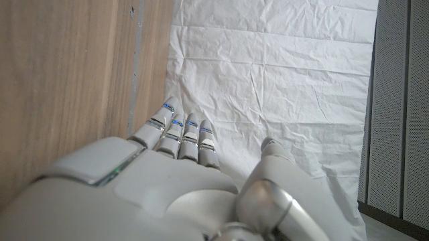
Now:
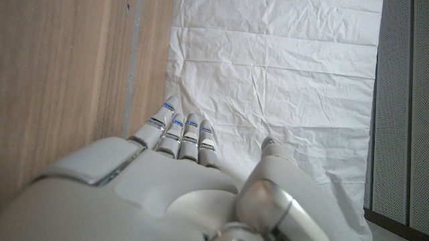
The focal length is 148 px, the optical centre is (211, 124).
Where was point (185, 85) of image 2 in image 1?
[185, 83]
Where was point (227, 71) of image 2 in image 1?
[226, 69]
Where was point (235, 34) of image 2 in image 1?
[234, 32]
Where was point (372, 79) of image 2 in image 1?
[367, 76]
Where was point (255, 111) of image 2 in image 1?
[254, 108]
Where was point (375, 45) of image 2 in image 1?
[371, 43]
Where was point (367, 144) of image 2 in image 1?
[362, 139]
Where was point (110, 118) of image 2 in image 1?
[117, 115]
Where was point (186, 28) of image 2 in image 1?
[185, 27]
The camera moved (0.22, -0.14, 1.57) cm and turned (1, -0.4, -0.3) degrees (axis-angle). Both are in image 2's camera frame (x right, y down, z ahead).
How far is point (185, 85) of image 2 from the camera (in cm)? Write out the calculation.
In image 1: (185, 83)
Lens distortion: small
With the camera's turn undone = (185, 83) rotated by (-1, 0.4, 0.3) degrees = (186, 86)
Disparity in x = 186 - 185 = 1 px, too small to triangulate
Depth by eye ≈ 50.3 cm
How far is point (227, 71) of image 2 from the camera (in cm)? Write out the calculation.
In image 1: (226, 69)
Lens distortion: small
With the camera's turn undone = (226, 69) rotated by (-1, 0.4, 0.3) degrees = (227, 72)
Disparity in y = 72 - 71 = 1 px, too small to triangulate
Depth by eye ≈ 52.5 cm
